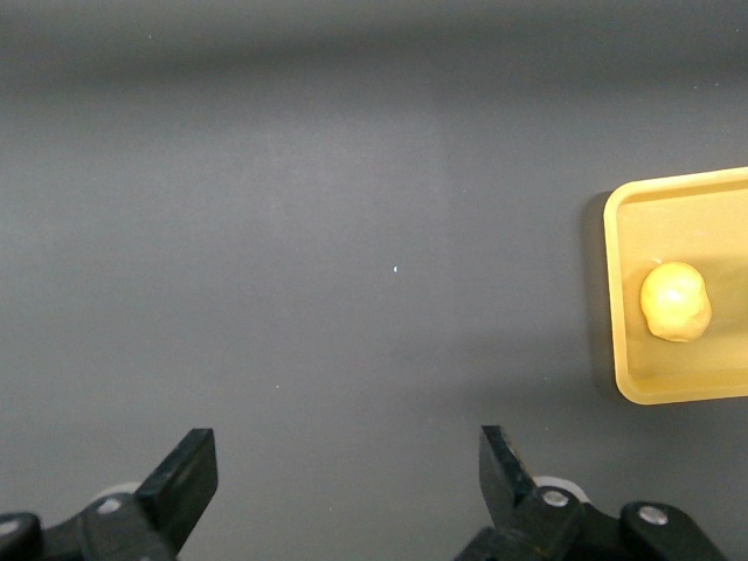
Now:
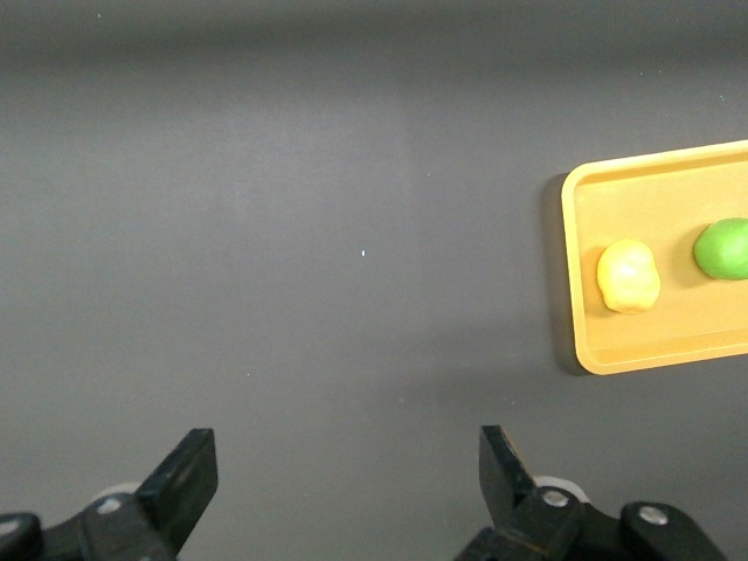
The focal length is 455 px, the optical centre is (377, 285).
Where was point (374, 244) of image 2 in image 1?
[407, 260]
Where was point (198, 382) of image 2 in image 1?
[229, 391]
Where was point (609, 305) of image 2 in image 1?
[653, 331]
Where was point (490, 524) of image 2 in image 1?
on the gripper
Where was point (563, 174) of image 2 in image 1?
[607, 192]
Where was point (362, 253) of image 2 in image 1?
[395, 268]
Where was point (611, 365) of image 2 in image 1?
[653, 394]
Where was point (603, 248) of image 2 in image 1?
[648, 270]
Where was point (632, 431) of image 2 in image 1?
[676, 466]
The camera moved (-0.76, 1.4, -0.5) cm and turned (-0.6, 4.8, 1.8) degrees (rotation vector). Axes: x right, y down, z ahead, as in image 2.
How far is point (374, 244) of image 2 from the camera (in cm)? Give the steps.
In image 1: (407, 260)
Lens distortion: small
With the camera's turn undone = (407, 260) rotated by (0.6, -4.8, -1.8) degrees = (368, 255)
Disparity in y = 255 - 244 = 11 px
Pixels from centre = 255 - 285 = -30 px
Depth = (focal length × move down - pixels from centre × move ahead) / disparity = (455 × 1.4 - (-30) × (-0.5)) / 11 = (637 - 15) / 11 = 622 / 11 = 56.5 cm
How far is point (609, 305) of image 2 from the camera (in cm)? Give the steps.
In image 1: (653, 331)
Lens distortion: small
With the camera's turn undone = (653, 331) rotated by (0.6, -4.8, -1.8) degrees = (604, 317)
Disparity in y = 317 - 305 = 12 px
Pixels from centre = 317 - 285 = 32 px
Depth = (focal length × move down - pixels from centre × move ahead) / disparity = (455 × 1.4 - 32 × (-0.5)) / 12 = (637 - (-16)) / 12 = 653 / 12 = 54.4 cm
